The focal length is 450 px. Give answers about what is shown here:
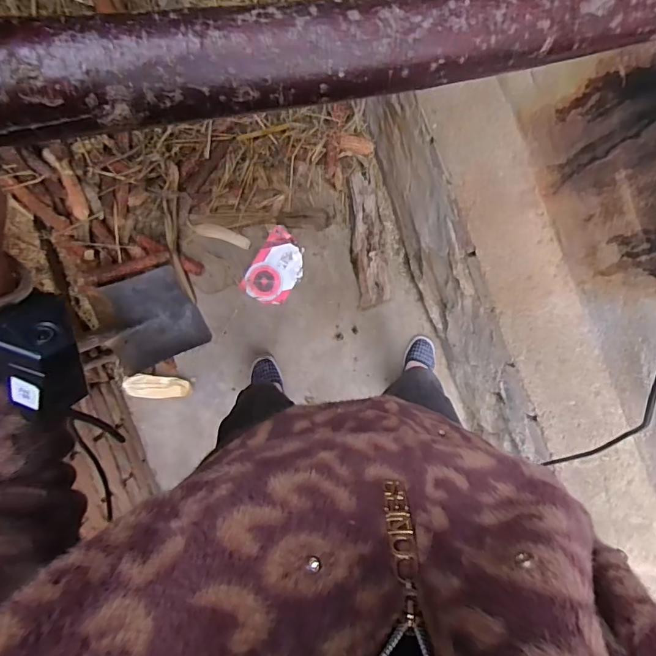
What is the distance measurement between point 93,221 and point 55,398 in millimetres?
1019

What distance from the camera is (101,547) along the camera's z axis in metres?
0.200

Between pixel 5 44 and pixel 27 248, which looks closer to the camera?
pixel 5 44

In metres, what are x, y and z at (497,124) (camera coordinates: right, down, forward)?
(0.296, -0.356, 0.793)

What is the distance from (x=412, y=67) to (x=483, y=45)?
0.025 meters

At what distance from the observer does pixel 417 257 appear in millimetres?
1168

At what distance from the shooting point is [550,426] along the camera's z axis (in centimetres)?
88.5

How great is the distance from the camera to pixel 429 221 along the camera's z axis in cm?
101.5

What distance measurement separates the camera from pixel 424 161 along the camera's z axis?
943 mm

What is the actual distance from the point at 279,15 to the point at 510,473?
0.853 ft

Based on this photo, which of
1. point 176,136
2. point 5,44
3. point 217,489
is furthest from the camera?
point 176,136

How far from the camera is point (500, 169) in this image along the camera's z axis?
81.6cm

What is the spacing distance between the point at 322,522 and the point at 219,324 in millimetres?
1032

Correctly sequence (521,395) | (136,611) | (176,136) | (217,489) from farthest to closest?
(176,136)
(521,395)
(217,489)
(136,611)

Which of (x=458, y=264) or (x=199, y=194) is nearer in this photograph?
(x=458, y=264)

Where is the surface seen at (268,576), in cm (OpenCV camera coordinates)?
(-2.5, 10.6, 19.3)

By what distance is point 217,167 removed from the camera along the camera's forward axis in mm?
1129

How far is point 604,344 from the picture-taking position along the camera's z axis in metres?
0.787

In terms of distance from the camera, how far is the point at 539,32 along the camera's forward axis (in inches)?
6.04

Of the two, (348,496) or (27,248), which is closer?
(348,496)

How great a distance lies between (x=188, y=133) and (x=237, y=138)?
0.365 feet

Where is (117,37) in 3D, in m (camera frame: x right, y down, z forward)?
(-0.057, -0.079, 0.123)

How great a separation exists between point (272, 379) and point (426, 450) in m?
0.957
